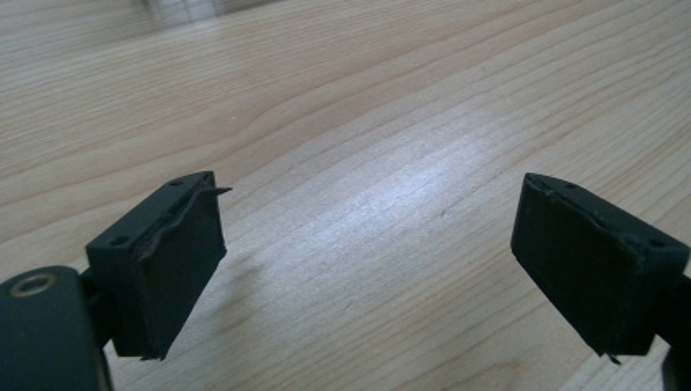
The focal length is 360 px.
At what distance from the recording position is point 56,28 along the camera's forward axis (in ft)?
0.524

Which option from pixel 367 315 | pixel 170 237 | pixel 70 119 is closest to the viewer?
pixel 170 237

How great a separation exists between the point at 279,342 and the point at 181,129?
9.1 cm

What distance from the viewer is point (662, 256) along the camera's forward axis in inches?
2.41

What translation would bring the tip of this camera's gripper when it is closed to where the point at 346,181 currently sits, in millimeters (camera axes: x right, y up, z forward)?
(-10, 7, 27)

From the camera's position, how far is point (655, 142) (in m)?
0.163

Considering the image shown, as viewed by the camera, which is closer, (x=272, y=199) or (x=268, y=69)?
(x=272, y=199)

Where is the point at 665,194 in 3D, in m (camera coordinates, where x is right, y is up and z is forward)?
(0.137, 0.001, 0.150)

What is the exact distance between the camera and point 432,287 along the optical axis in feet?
0.405

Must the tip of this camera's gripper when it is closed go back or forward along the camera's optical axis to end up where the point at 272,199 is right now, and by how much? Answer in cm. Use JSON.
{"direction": "forward", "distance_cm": 2.1}

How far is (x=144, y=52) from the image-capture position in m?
0.158

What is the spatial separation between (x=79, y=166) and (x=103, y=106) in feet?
0.094

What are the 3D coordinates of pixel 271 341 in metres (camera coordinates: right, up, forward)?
(-0.023, -0.046, 0.111)

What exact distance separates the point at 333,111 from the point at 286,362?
0.326 ft

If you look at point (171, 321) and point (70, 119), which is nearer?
point (171, 321)

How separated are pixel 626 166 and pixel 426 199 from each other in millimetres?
95

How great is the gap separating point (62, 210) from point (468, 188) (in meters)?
0.150

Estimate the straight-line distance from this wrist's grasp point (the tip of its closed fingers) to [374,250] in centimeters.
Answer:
2.4

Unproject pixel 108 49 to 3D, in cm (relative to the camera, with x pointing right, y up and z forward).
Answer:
(-10.6, 6.6, 15.7)

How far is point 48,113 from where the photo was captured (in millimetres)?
140

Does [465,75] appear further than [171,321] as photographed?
Yes

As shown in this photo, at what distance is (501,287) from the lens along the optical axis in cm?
12.6

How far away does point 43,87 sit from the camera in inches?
5.71

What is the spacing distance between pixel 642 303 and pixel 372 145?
10.2cm

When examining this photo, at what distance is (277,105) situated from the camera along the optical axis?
0.499 ft

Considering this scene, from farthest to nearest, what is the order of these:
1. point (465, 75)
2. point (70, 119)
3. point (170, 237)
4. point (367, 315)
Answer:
point (465, 75)
point (70, 119)
point (367, 315)
point (170, 237)

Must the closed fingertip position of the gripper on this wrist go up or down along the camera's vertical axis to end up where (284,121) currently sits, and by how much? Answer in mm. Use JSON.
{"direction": "up", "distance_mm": 33}
